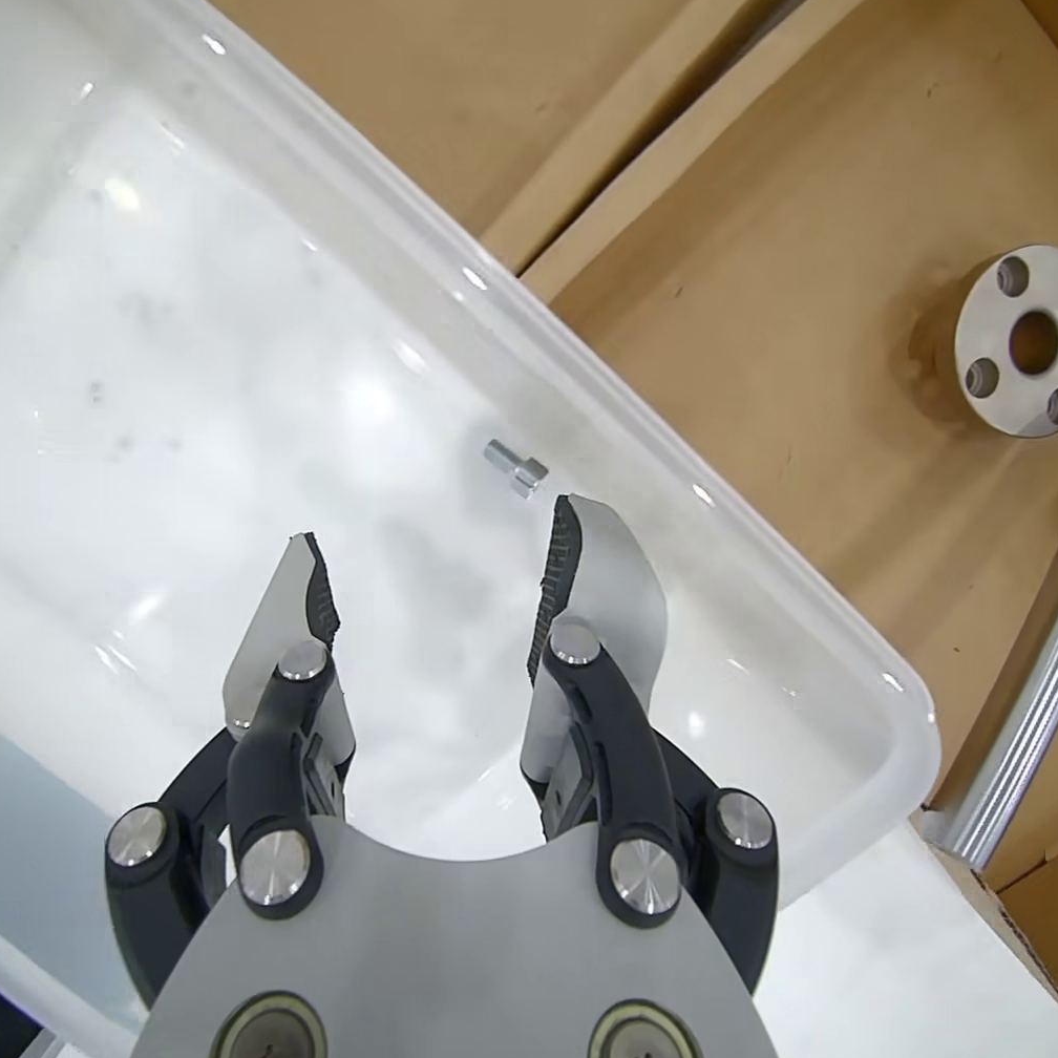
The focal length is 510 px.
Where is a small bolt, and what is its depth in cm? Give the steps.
Location: (517, 466)
Edge pixels: (486, 447), (539, 485)
Size in pixels = √((539 − 486)² + (485 − 447)²) = 65 px
True size ≈ 2.4 cm
Depth = focal length × true size / size in pixels = 510 × 2.4 / 65 = 18.8 cm
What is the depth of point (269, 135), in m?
0.169
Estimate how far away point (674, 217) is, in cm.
16.4
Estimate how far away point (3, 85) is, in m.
0.170
